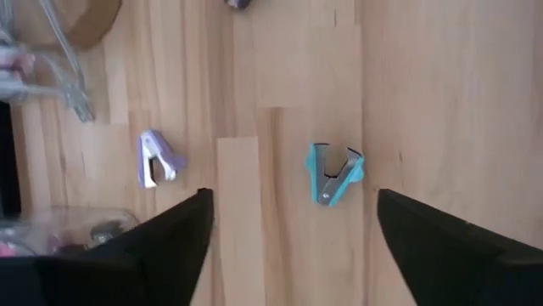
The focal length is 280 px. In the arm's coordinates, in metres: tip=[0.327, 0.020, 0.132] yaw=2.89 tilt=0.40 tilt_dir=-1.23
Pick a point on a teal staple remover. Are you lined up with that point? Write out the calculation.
Teal staple remover: pixel (328, 185)
Spot straight below the gripper: (321, 175)
Offset right in the image ≈ 0.006 m
Offset up in the image ≈ -0.009 m
Image right, in the arm's axes = (cos(yaw), sin(yaw)) = (cos(2.89), sin(2.89)) = (-0.969, 0.249)
Image up, in the arm's axes = (-sin(yaw), cos(yaw)) = (-0.249, -0.969)
Move = offset right × image right + offset up × image up = 0.006 × (-0.969, 0.249) + (-0.009) × (-0.249, -0.969) = (-0.004, 0.010) m
Goal = tip + move = (0.327, 0.020) + (-0.004, 0.010) = (0.323, 0.030) m
Length of the move = √((-0.004)² + 0.010²) = 0.011 m
Lined up (within 0.02 m)? 0.011 < 0.02, so yes
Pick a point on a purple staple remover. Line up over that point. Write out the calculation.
Purple staple remover: pixel (153, 148)
Spot straight below the gripper: (321, 175)
Offset right in the image ≈ -0.159 m
Offset up in the image ≈ 0.024 m
Image right, in the arm's axes = (cos(yaw), sin(yaw)) = (cos(2.89), sin(2.89)) = (-0.969, 0.249)
Image up, in the arm's axes = (-sin(yaw), cos(yaw)) = (-0.249, -0.969)
Move = offset right × image right + offset up × image up = -0.159 × (-0.969, 0.249) + 0.024 × (-0.249, -0.969) = (0.148, -0.063) m
Goal = tip + move = (0.327, 0.020) + (0.148, -0.063) = (0.475, -0.043) m
Length of the move = √(0.148² + (-0.063)²) = 0.161 m
Lined up before moving (within 0.02 m)? 0.161 ≥ 0.02, so no
